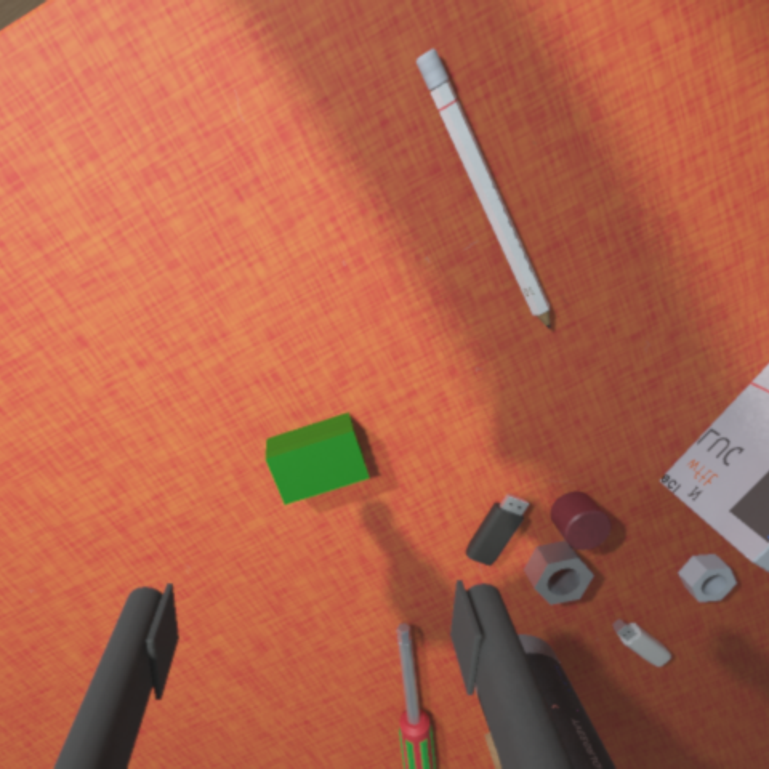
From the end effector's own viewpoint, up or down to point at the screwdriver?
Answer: down
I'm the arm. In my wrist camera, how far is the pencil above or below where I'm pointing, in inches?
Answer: up 3.3 in
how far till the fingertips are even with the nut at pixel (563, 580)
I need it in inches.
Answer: 7.2 in
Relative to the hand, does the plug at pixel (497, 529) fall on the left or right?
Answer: right
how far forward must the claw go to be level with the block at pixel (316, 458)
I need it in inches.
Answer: 6.2 in
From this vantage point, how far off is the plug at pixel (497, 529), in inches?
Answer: 13.2 in
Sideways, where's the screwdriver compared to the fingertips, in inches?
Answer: right 2.4 in
